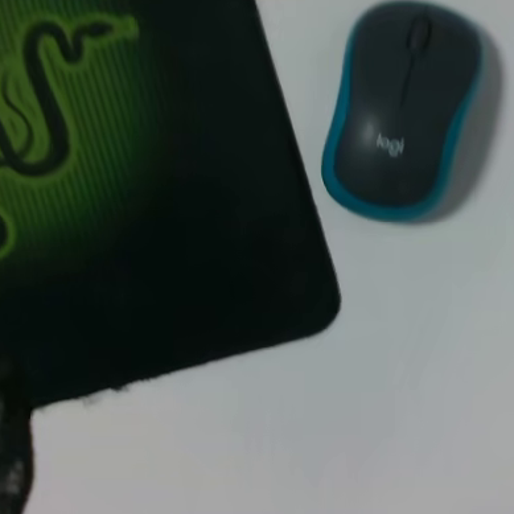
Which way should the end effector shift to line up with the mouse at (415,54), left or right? Pretty sure it's right.
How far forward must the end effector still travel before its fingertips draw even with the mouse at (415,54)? 22.2 centimetres in the pointing direction.
